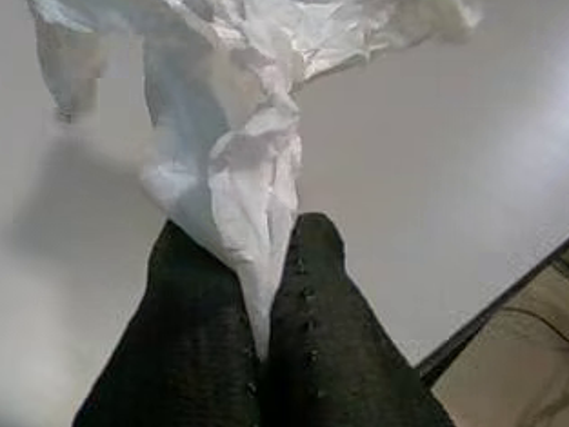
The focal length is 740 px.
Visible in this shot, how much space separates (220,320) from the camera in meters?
0.067

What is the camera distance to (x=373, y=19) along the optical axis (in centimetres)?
11.4

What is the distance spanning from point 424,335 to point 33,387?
100 millimetres

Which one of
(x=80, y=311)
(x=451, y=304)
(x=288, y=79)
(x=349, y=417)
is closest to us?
(x=349, y=417)

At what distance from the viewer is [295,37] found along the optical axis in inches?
4.21

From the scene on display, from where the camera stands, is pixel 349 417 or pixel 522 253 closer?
pixel 349 417

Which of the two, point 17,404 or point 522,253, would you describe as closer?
point 17,404

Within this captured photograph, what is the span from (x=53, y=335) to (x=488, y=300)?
12.4 centimetres

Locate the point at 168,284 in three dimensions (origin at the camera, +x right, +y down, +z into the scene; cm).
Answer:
(-1.1, 0.7, 7.2)

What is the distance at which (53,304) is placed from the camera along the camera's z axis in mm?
144

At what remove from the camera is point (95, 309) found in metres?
0.148

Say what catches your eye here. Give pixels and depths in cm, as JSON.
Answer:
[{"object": "crumpled white tissue", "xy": [217, 49], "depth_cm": 9.0}]

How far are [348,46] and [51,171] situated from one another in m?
0.090

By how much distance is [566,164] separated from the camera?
300 millimetres

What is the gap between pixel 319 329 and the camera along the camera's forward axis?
6.8cm

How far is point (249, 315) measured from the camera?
0.234 ft

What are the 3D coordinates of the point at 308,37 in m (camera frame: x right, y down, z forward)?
(0.003, -0.026, 0.109)

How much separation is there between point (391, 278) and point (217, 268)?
134 mm
